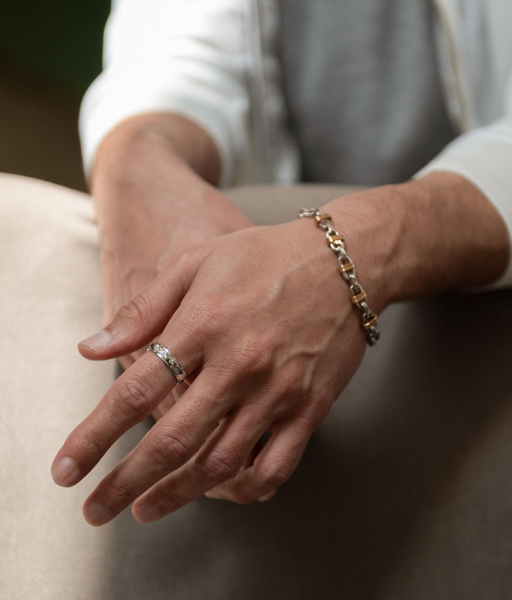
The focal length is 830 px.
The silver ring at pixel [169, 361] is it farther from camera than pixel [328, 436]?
No.

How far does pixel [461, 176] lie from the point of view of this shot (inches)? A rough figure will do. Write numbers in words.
Nineteen inches.

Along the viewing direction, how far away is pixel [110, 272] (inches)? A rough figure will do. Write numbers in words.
Eighteen inches.

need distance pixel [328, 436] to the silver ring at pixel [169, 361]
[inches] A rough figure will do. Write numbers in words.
Four inches.

